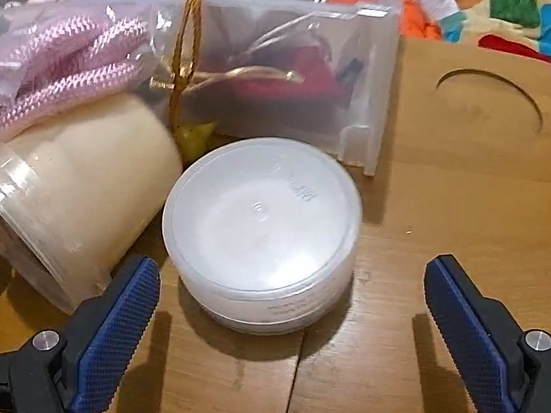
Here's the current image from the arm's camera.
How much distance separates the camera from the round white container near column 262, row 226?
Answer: Roughly 11.8 cm.
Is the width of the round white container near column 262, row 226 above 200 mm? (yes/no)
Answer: No.
